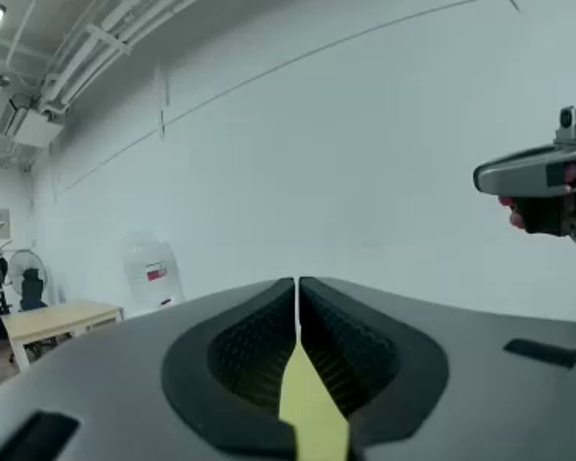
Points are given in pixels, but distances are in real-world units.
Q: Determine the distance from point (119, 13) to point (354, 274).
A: 2103 mm
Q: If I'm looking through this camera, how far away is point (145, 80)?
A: 1577 mm
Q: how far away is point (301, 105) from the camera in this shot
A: 1125 mm
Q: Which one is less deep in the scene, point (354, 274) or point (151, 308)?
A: Point (354, 274)
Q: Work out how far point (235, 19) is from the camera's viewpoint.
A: 1206 mm
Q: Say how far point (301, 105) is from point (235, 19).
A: 959 mm
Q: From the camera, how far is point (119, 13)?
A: 847 mm
